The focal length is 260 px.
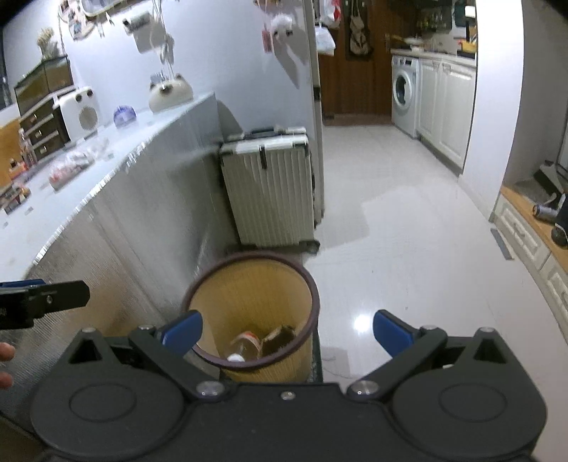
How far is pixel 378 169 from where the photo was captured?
179.8cm

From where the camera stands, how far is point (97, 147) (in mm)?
502

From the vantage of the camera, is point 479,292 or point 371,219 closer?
point 479,292

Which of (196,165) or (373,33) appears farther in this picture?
(373,33)

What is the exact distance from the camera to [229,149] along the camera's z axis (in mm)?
926

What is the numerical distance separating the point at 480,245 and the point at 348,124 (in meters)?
2.06

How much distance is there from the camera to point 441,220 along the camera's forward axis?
1.31 metres

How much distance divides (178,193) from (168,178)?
6.0cm

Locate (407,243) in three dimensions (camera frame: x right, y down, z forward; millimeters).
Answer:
(572, -15, 1208)

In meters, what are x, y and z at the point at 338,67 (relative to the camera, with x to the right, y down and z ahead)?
(0.533, -2.004, 2.431)

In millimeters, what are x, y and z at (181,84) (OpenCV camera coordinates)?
(-394, -586, 767)

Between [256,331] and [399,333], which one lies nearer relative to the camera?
[399,333]

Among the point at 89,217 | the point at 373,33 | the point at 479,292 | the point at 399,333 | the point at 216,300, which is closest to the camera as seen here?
the point at 399,333

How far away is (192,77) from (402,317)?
1.29m

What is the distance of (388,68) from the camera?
238.1cm

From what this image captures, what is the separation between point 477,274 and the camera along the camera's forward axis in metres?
1.00

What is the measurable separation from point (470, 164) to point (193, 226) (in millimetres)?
1692

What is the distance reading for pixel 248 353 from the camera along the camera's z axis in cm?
47.5

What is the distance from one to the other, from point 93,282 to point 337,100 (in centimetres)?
308.9

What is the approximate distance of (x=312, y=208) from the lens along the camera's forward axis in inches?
42.38

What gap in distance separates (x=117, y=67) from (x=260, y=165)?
0.87m

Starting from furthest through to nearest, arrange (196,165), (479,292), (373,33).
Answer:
(373,33) → (479,292) → (196,165)

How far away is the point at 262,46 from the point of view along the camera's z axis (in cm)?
81.9
